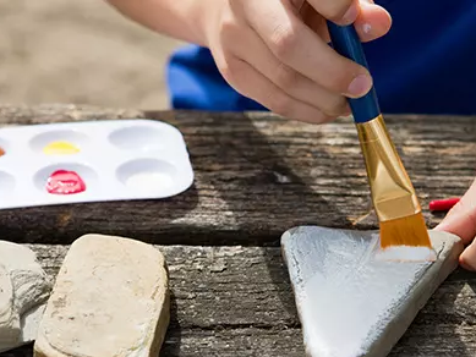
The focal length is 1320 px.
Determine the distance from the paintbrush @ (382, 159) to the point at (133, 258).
152 millimetres
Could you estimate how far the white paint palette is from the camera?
847 millimetres
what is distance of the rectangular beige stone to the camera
708 millimetres
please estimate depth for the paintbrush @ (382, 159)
754 millimetres
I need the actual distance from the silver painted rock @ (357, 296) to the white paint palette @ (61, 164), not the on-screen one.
235 millimetres
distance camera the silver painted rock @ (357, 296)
721 millimetres
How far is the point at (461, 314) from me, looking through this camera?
739 millimetres
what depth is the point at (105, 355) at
685 millimetres
